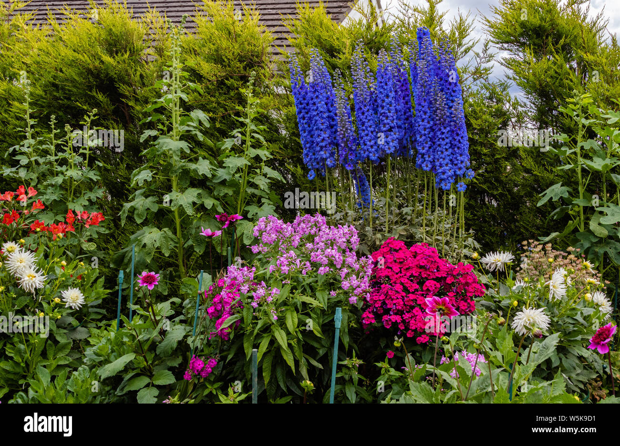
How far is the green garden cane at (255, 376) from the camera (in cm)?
175.4
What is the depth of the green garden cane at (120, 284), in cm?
258.8
